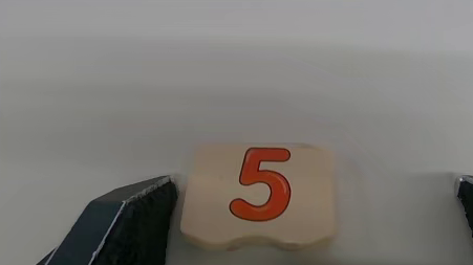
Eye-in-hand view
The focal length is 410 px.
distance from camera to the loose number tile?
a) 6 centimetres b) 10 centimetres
b
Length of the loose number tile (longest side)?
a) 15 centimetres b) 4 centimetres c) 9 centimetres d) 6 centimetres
b
